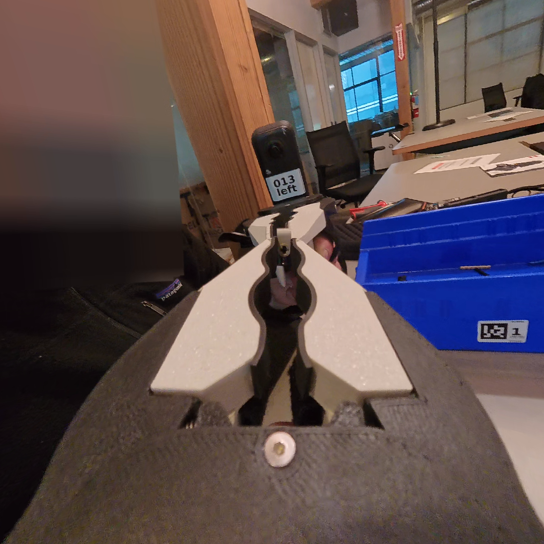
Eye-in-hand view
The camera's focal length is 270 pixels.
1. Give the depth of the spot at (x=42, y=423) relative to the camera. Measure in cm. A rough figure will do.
24 cm
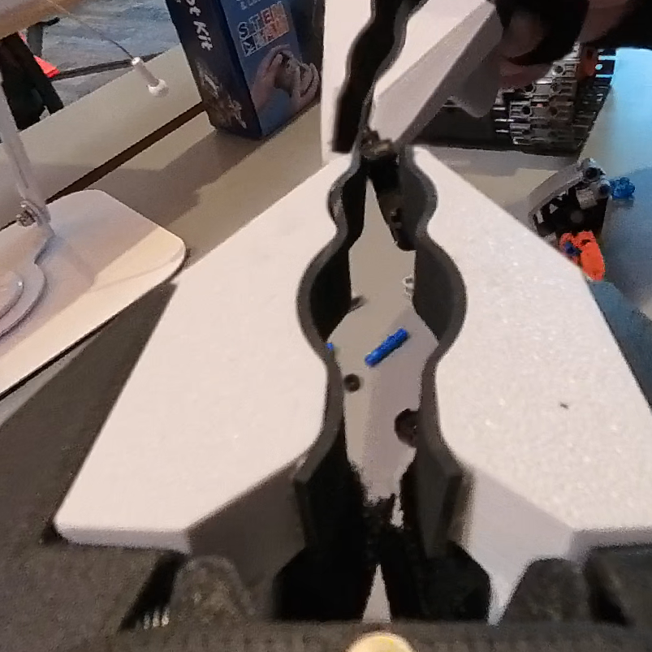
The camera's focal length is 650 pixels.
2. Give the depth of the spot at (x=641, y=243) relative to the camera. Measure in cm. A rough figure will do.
32 cm
